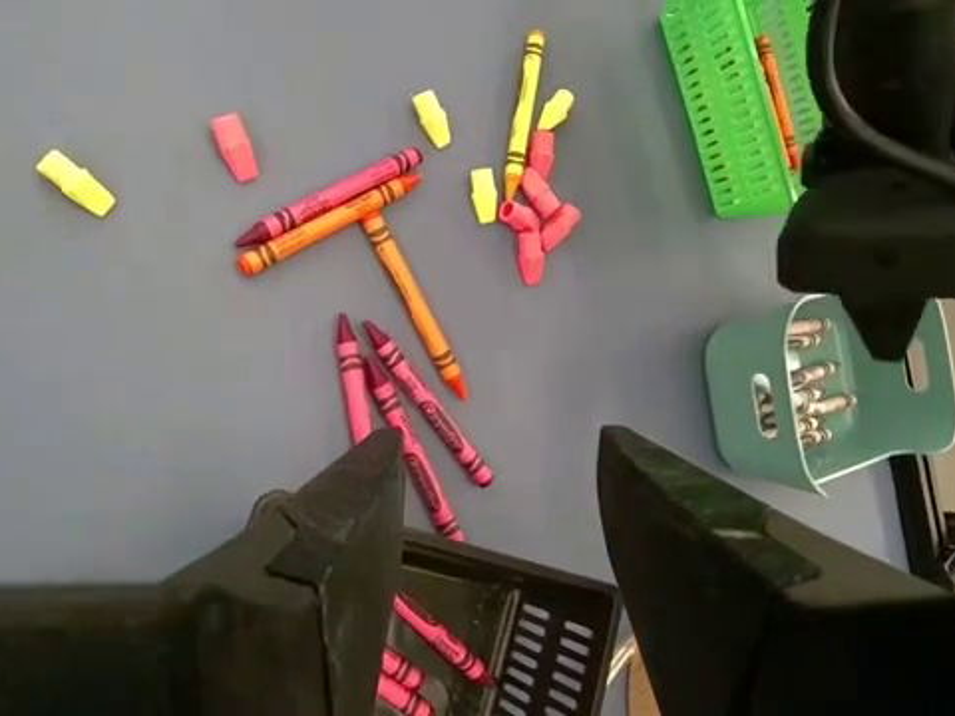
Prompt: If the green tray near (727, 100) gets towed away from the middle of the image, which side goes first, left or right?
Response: Right

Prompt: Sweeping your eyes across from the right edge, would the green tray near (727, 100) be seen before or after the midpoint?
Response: Before

